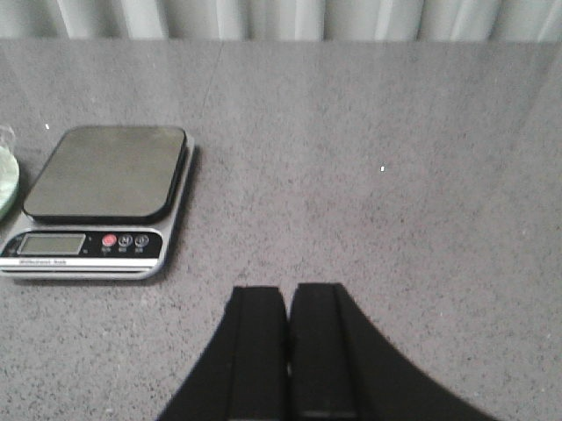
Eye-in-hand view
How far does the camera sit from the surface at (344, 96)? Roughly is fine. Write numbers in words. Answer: six hundred four millimetres
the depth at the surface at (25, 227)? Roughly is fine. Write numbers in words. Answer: four hundred four millimetres
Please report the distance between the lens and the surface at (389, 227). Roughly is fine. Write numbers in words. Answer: four hundred twenty-eight millimetres
